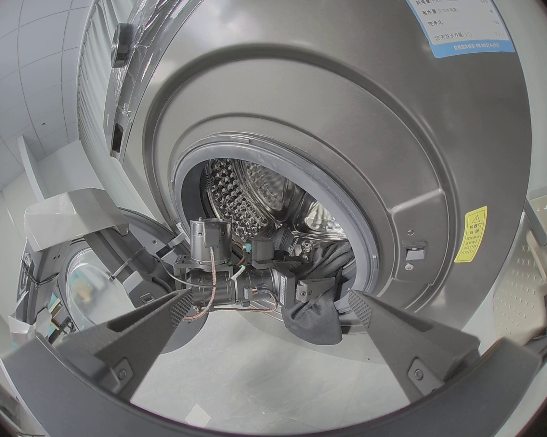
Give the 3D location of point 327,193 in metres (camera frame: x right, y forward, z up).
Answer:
(0.042, 0.129, 0.019)

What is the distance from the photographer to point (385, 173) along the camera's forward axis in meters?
0.101

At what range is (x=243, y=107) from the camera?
11.7 centimetres

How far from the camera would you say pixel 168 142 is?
187 mm

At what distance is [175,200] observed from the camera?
26.2 centimetres

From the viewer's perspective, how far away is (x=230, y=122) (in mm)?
132

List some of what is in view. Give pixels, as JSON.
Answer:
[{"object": "basket", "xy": [526, 282]}]

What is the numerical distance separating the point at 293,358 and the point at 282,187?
568 millimetres

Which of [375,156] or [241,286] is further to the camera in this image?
[241,286]

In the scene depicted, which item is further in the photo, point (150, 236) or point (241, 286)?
point (150, 236)

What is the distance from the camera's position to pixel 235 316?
72.3 cm

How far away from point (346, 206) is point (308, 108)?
7.9 centimetres

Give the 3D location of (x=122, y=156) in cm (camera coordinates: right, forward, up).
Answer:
(-32.8, 27.2, 13.0)

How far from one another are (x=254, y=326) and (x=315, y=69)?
2.582 feet

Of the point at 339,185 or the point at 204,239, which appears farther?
the point at 204,239

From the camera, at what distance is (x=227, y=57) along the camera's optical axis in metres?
0.088

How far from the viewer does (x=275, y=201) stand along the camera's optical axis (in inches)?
22.68

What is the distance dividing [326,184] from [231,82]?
108mm
